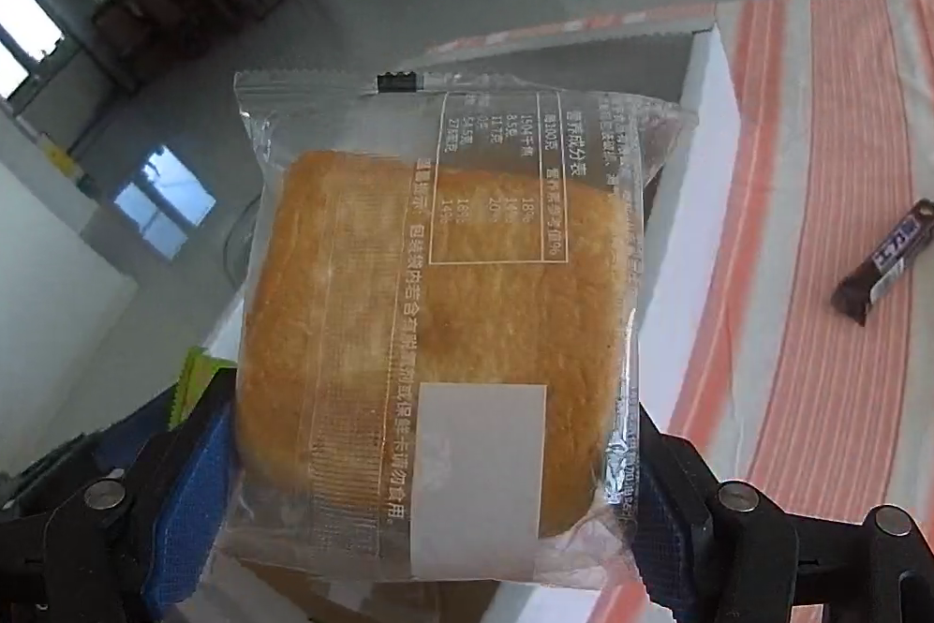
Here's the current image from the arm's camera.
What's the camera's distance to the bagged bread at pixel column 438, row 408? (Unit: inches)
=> 3.6in
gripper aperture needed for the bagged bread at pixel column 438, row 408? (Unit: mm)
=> 70mm
